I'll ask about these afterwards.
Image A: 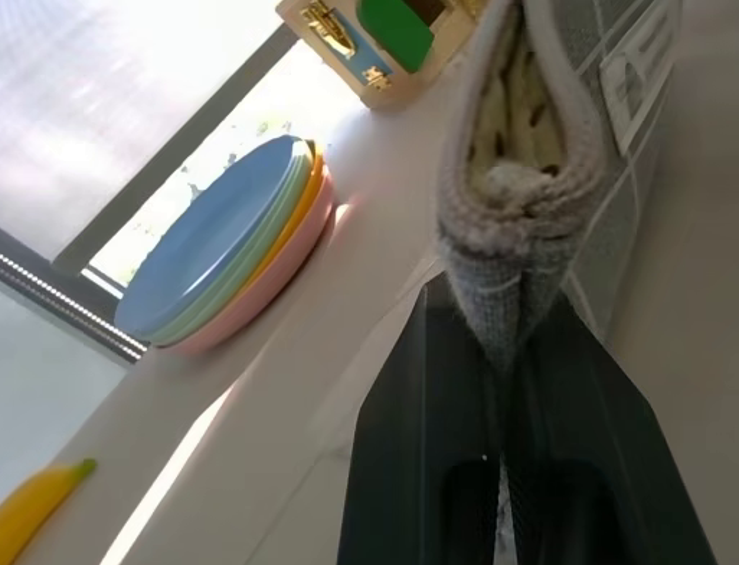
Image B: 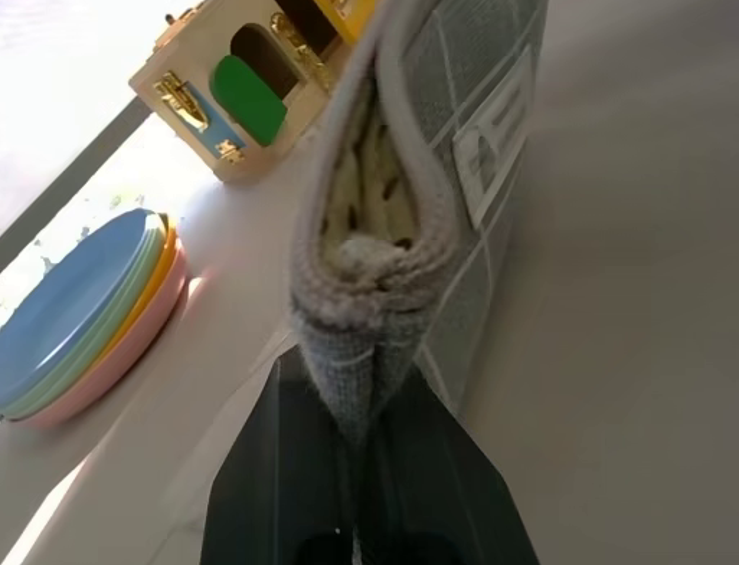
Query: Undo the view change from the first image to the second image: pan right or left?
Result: left
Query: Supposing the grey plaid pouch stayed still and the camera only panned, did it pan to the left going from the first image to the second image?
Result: no
